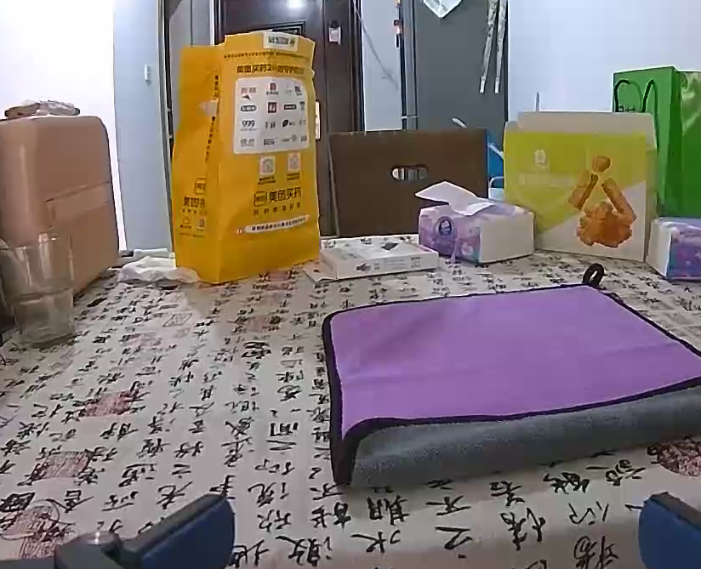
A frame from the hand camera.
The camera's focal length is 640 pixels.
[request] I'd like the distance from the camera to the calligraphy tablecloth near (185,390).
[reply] ~46.8 cm
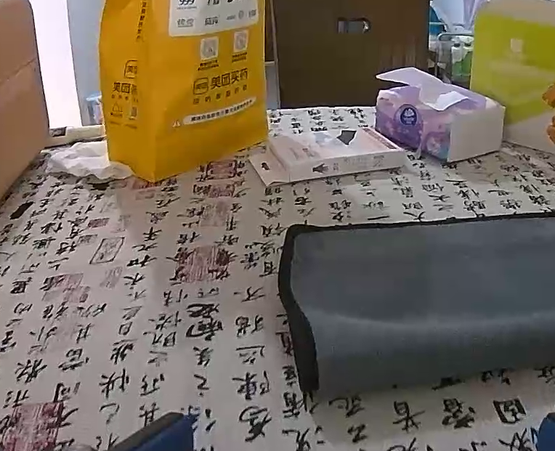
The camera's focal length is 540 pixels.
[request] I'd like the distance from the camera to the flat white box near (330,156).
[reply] ~57.8 cm
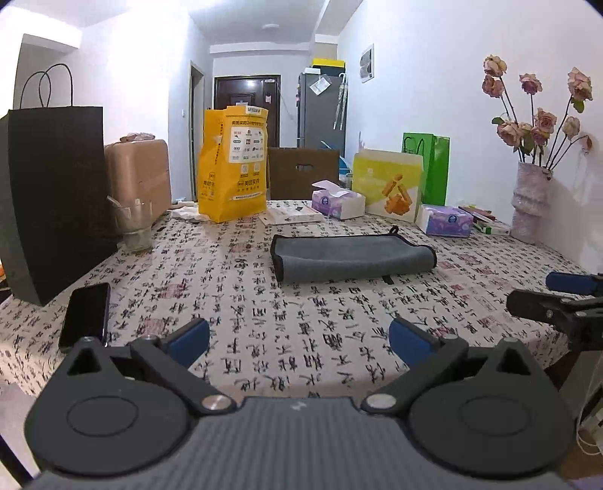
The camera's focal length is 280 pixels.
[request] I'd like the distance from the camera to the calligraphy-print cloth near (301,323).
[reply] ~35.2 cm
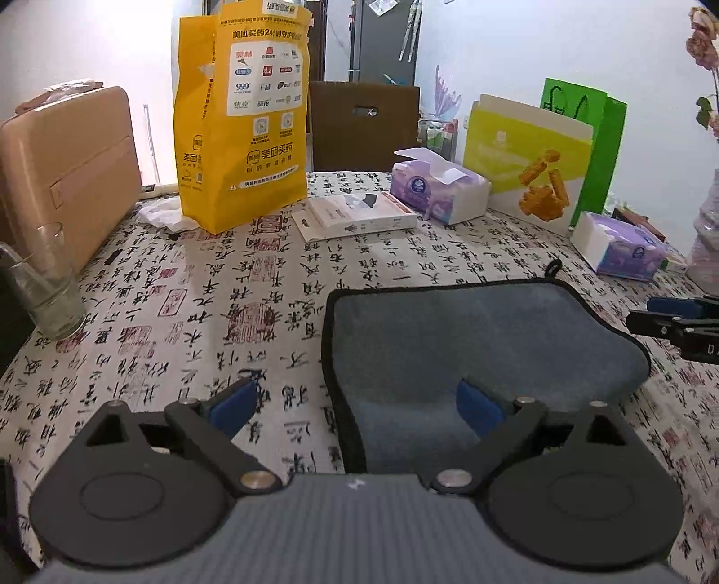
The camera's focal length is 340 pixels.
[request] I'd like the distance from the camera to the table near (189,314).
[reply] ~30.3 cm
